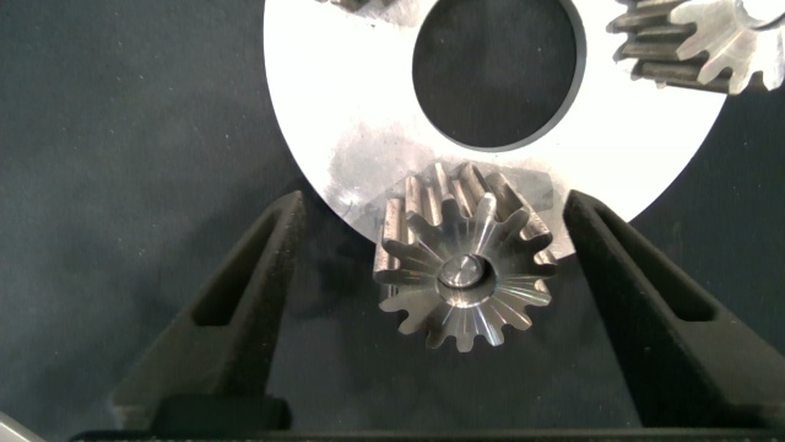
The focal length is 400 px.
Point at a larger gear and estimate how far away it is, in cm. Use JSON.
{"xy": [461, 265], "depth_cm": 11.2}
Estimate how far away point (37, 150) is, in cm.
13.7
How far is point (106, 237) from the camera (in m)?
0.150
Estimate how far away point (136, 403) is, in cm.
6.4
